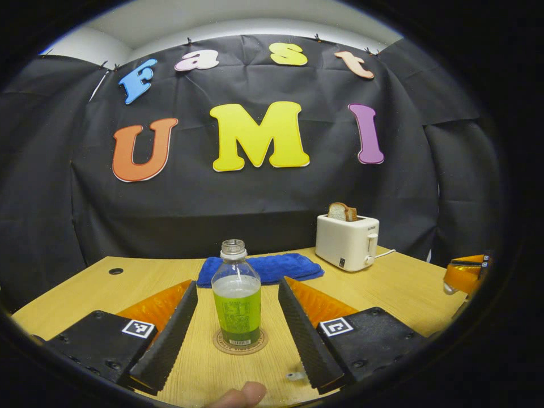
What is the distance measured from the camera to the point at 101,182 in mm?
470

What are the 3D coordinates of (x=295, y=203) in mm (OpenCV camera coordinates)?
(80, -3, 609)

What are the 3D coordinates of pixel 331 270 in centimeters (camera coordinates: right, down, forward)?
(17.6, 20.9, 46.6)

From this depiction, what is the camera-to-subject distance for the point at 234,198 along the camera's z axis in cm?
57.3

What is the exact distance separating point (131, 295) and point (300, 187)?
0.61 meters

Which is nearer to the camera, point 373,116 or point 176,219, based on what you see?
point 176,219

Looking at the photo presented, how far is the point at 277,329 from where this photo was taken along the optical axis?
9.28 inches

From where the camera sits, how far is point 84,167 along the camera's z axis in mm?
436

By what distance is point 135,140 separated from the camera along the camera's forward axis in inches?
20.28

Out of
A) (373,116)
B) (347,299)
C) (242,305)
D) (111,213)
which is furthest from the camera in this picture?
(373,116)

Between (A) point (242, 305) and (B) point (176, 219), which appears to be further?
(B) point (176, 219)

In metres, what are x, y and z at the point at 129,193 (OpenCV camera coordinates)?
(-0.507, -0.048, 0.505)

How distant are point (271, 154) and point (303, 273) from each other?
429 mm

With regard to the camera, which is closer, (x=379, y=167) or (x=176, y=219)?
(x=176, y=219)

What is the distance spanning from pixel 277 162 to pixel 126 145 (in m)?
0.59

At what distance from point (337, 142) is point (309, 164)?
0.17 meters

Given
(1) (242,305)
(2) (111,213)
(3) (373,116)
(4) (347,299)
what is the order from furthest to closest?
(3) (373,116) → (2) (111,213) → (4) (347,299) → (1) (242,305)

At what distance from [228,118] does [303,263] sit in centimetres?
58.9

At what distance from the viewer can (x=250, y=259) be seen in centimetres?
51.4

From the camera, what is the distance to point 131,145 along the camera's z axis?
1.677ft

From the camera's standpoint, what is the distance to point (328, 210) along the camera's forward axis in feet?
1.91

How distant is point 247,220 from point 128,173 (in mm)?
490

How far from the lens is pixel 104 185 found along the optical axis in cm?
47.5
